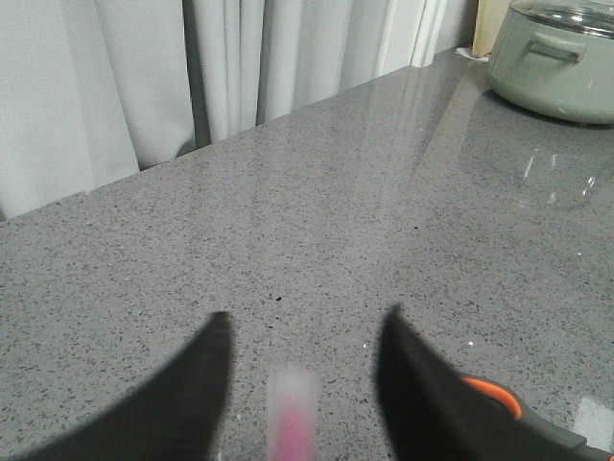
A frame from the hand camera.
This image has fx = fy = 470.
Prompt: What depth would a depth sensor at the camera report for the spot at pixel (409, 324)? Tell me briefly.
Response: Maybe 34.6 cm.

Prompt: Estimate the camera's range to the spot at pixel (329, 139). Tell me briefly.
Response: Approximately 58.6 cm.

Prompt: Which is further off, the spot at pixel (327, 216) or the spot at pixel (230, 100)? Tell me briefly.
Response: the spot at pixel (230, 100)

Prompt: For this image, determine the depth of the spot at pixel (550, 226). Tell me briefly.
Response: Somewhere near 48.2 cm.

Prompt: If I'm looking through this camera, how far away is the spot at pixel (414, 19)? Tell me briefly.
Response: 84.8 cm.

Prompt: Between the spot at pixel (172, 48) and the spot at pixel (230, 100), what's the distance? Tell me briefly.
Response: Just about 9.8 cm.

